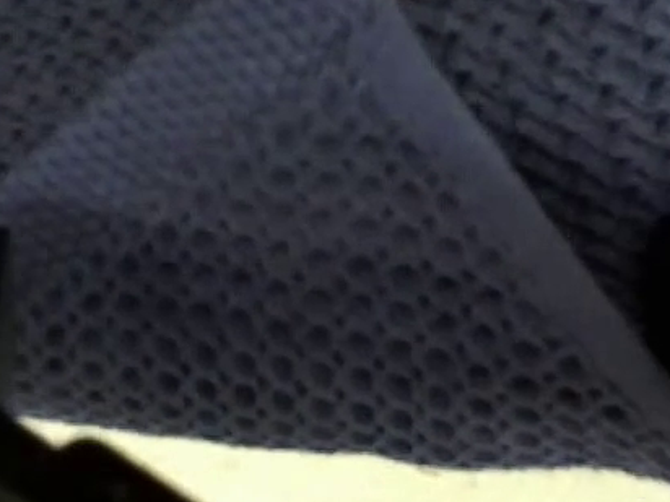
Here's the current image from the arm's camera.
how far is the spot at (402, 353) from the spot at (633, 225) in real life
A) 0.035 metres B) 0.024 metres
=> A
Between the spot at (28, 497) and the spot at (561, 164), how far is it?
A) 0.162 metres B) 0.097 metres
=> B
Which is more close to camera, the spot at (28, 497) or the spot at (152, 340)?
A) the spot at (28, 497) B) the spot at (152, 340)
=> A
What is the distance between the camera and the spot at (561, 164)?
A) 0.240 metres B) 0.345 metres C) 0.167 metres
=> C
How far from the camera would you say the spot at (633, 225) is?
A) 0.295 metres B) 0.171 metres
=> B
depth from camera for the spot at (495, 59)
A) 0.160 metres B) 0.596 metres C) 0.083 metres D) 0.309 metres
=> A
What's the depth of the spot at (288, 415) in this frame?
A) 0.722 metres B) 0.181 metres C) 0.287 metres D) 0.455 metres
=> B
